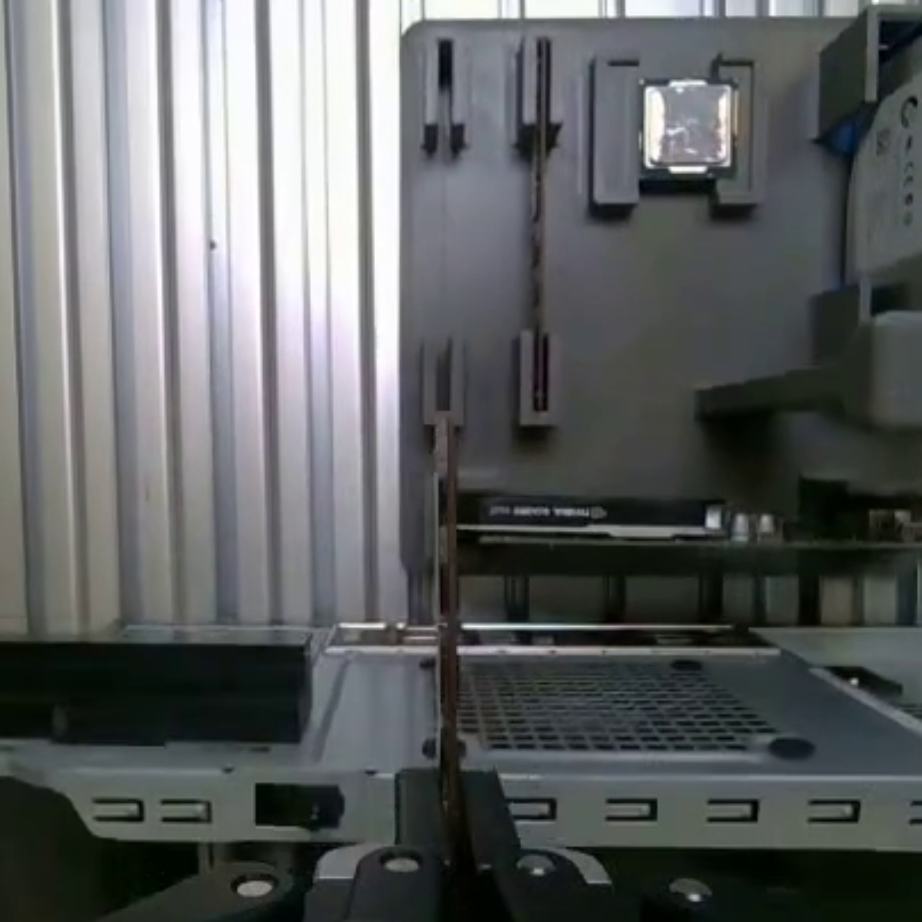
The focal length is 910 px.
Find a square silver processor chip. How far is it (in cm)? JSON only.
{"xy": [685, 110], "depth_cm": 33.2}
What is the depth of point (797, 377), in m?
0.260
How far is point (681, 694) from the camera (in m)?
0.260
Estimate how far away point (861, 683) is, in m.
0.318
